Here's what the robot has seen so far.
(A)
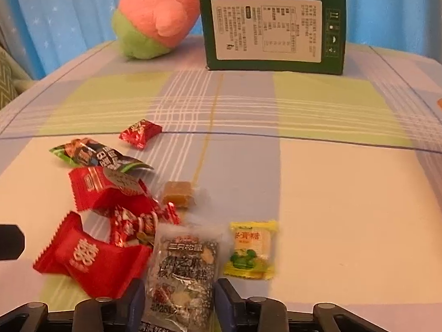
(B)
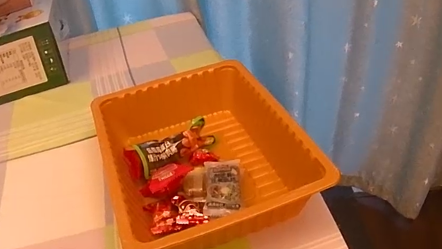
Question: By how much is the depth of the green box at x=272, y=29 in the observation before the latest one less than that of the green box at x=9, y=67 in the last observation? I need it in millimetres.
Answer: 305

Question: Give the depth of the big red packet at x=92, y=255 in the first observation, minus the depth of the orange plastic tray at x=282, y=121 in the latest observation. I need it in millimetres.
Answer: -258

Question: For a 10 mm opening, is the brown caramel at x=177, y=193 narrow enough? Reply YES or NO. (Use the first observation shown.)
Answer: NO

